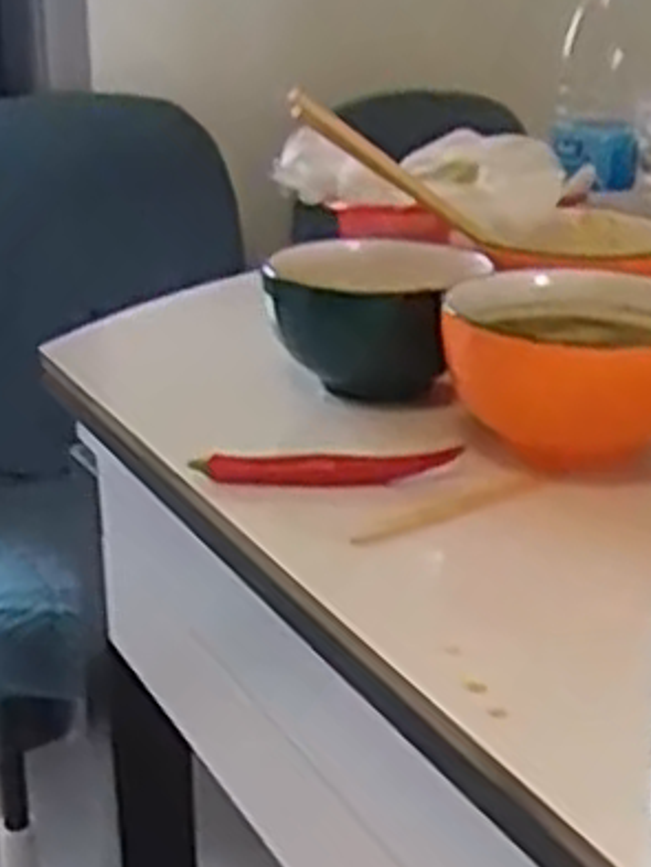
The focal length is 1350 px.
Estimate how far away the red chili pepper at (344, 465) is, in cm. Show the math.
Edges: (190, 467), (456, 458)
Physical span ~ 12.3 cm
Span in the image = sqrt((456 - 190)**2 + (467 - 458)**2) = 266 px
Depth = focal length * physical span / span in the image = 1350 * 12.3 / 266 = 62.4 cm
